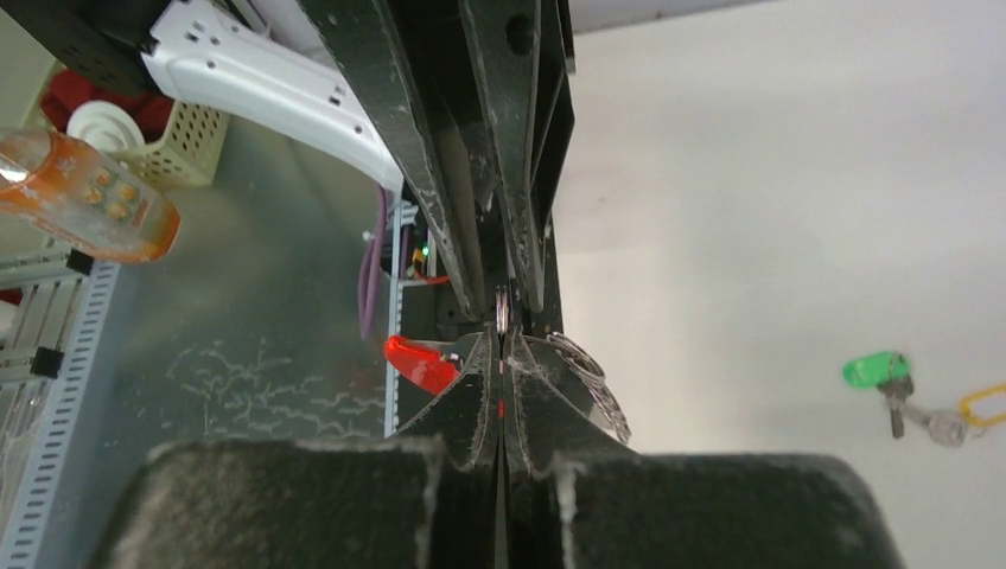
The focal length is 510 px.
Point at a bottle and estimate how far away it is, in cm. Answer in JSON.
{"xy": [71, 192], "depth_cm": 46.6}
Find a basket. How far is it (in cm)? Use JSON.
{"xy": [172, 162], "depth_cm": 56.0}
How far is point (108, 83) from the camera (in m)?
0.364
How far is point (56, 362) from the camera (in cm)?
53.9
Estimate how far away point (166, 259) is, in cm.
57.6
